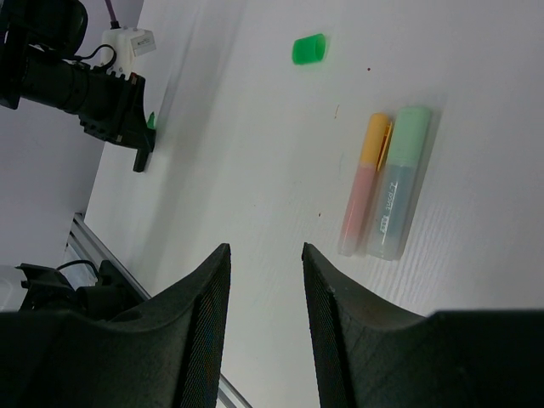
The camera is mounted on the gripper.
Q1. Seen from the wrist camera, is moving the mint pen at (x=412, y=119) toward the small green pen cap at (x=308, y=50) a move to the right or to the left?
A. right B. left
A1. B

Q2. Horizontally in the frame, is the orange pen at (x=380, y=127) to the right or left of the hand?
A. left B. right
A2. B

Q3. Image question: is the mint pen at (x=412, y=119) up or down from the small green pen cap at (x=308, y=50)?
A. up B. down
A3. B

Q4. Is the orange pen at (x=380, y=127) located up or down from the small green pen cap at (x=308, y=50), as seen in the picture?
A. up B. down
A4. B

